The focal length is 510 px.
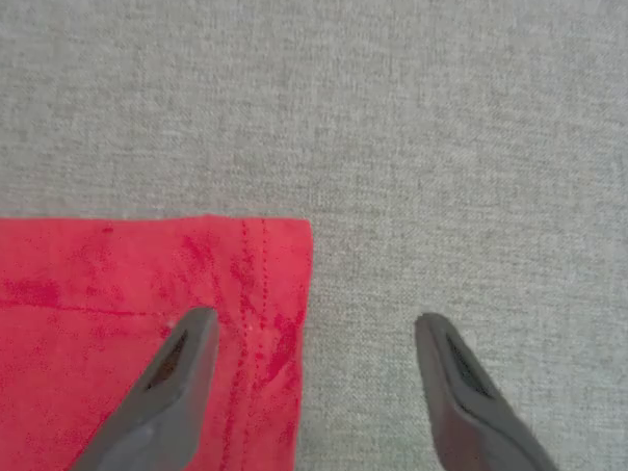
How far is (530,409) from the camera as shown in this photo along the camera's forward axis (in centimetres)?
13.5

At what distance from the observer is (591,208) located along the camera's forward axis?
15.0 cm

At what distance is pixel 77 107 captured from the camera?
13.9 centimetres

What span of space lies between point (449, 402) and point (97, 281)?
9.1cm

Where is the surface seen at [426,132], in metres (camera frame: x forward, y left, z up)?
(0.149, -0.032, 0.029)

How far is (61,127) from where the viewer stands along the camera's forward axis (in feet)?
0.45

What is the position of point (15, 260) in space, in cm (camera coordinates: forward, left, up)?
(12.6, 7.5, -0.6)

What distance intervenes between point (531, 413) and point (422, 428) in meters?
0.03

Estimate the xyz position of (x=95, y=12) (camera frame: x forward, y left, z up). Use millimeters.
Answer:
(147, 62, 63)

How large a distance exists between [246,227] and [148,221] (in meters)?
0.03

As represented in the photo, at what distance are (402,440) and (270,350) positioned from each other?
1.63 inches

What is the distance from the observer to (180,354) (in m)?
0.09

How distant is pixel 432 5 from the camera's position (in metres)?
0.16

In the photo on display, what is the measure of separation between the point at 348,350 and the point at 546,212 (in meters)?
0.07

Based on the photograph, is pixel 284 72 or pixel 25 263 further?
pixel 284 72

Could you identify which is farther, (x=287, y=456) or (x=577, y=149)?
(x=577, y=149)

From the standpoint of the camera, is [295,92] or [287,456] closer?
[287,456]

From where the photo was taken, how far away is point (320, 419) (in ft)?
0.42

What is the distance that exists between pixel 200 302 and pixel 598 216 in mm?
114

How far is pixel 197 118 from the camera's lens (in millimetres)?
142

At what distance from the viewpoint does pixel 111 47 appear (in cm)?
14.5
